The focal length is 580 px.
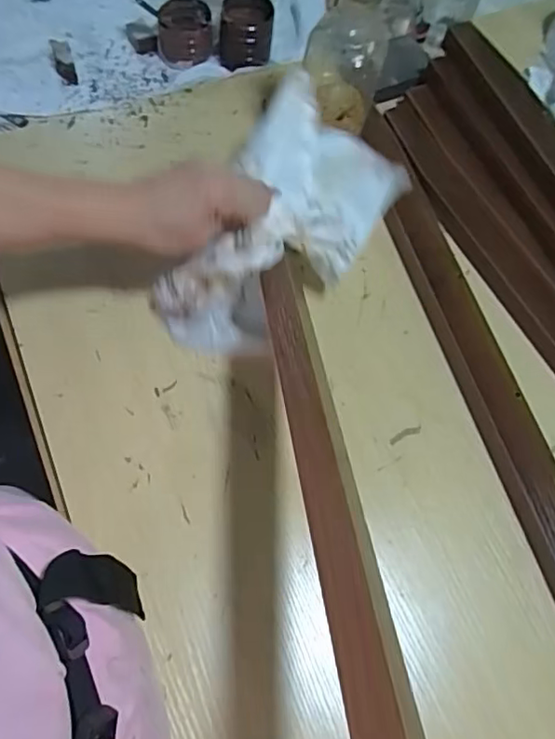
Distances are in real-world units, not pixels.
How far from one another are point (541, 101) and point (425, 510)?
1.429 ft

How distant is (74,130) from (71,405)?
0.328 m

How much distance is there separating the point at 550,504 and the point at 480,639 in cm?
12.4

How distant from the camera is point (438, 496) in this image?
499 millimetres

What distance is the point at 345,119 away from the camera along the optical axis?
55.8cm

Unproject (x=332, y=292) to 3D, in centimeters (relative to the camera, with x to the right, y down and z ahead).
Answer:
(5.3, -7.5, 58.3)

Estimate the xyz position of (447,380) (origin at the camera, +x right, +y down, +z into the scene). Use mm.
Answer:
(157, 11, 555)

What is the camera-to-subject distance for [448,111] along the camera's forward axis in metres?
0.672

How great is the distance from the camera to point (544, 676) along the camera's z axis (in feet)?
1.464

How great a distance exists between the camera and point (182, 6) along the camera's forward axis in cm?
70.1

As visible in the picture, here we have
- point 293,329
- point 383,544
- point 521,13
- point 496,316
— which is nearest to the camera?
point 293,329

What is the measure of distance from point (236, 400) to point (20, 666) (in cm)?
31.8

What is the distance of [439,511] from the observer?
0.493 m

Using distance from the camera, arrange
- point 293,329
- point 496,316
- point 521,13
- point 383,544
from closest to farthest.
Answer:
point 293,329, point 383,544, point 496,316, point 521,13

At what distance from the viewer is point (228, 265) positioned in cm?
48.6

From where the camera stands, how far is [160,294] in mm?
528

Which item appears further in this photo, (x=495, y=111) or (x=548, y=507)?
(x=495, y=111)

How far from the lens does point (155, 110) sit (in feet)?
2.174

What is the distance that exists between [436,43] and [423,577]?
63.3 centimetres

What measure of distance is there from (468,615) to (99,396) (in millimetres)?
354

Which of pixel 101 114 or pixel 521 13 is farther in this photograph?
pixel 521 13

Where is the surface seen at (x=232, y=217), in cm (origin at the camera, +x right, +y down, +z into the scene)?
(-3.8, -12.2, 47.2)
